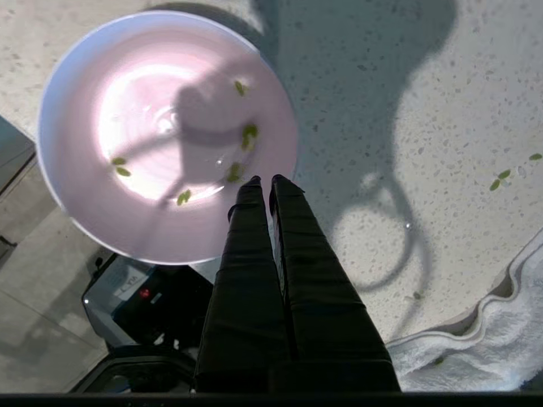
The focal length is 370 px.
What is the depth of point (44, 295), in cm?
122.5
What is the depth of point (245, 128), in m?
0.208
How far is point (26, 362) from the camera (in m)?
1.351
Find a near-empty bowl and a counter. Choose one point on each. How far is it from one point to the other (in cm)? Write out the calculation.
Near-empty bowl: pixel (140, 215), depth ~ 20.8 cm
Counter: pixel (445, 85), depth ~ 21.4 cm
Gap across the image ~ 19.5 cm
Depth gap = 21.4 - 20.8 = 0.6 cm
Distance = sqrt(gap across the image**2 + depth gap**2) = sqrt(19.5**2 + 0.6**2) = 19.5 cm
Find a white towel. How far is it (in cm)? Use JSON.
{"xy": [530, 316], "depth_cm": 26.7}
